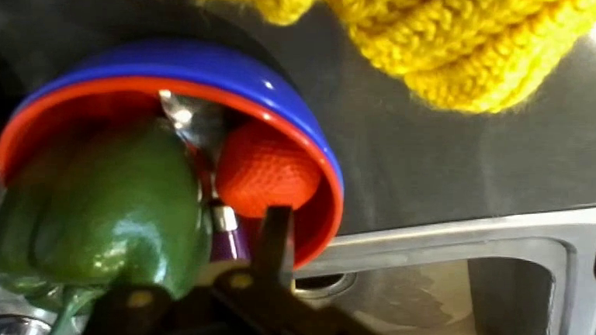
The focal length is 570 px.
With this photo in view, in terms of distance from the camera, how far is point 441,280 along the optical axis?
66.3 centimetres

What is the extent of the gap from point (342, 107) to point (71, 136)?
0.382 ft

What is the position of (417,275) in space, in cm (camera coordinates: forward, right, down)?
(65.6, 14.1, 12.7)

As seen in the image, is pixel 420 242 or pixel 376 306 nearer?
pixel 420 242

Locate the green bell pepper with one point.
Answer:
(110, 210)

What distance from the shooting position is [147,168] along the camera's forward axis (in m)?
0.225

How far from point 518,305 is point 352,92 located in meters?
0.436

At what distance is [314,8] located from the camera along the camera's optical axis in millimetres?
227

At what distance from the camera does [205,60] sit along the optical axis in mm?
208

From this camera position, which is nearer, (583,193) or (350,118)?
(350,118)

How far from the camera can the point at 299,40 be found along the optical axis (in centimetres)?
23.9

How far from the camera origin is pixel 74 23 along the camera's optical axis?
0.239 m

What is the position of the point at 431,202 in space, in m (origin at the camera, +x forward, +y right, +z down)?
(0.320, 0.077, 0.020)

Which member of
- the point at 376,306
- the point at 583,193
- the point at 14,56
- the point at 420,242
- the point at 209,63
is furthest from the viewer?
the point at 376,306

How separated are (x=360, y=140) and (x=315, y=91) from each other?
0.130 ft

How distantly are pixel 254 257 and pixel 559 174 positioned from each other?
22.3cm

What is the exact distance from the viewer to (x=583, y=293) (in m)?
0.381

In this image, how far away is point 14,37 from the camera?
0.245m
